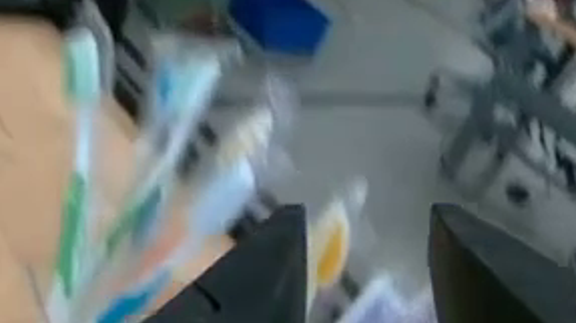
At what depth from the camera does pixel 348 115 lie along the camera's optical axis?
291.9cm

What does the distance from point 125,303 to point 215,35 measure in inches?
114.59

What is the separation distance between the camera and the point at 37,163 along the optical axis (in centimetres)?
49.2

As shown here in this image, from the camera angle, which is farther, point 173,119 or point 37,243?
point 37,243

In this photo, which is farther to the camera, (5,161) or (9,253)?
(5,161)

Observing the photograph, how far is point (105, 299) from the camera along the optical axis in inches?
11.23

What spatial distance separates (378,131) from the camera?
292.6cm

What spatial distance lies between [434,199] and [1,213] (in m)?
2.287

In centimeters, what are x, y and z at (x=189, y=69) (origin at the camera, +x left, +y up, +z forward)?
(4.7, 4.4, 30.7)

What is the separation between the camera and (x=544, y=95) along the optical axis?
8.244 feet

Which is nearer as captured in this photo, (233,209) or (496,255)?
(496,255)

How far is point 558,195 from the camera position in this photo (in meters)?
3.132

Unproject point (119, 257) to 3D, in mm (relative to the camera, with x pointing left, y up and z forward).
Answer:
(75, -43, 295)

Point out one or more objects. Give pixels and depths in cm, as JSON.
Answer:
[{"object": "brushes", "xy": [161, 195], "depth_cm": 29.4}]

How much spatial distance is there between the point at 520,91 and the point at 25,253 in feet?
7.971

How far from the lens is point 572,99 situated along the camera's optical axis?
115.97 inches

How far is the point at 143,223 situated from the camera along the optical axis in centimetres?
29.6

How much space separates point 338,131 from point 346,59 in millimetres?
921
